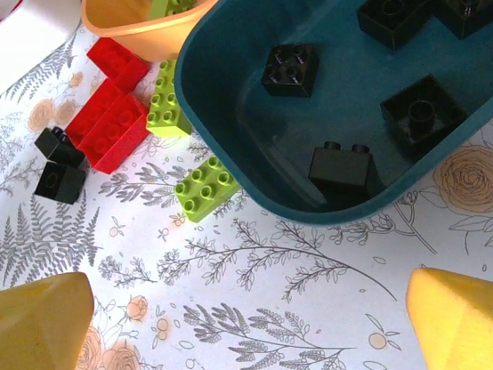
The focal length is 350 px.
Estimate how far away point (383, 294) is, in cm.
18.9
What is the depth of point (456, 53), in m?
0.21
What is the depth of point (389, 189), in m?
0.14
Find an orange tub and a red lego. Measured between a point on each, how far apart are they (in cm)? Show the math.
Orange tub: at (115, 9), depth ≈ 31.8 cm
Red lego: at (119, 132), depth ≈ 29.0 cm
Gap in the image plane ≈ 11.6 cm
Depth gap = 31.8 - 29.0 = 2.8 cm
Total distance = √(gap in the image plane² + depth gap²) = √(11.6² + 2.8²) = 11.9 cm
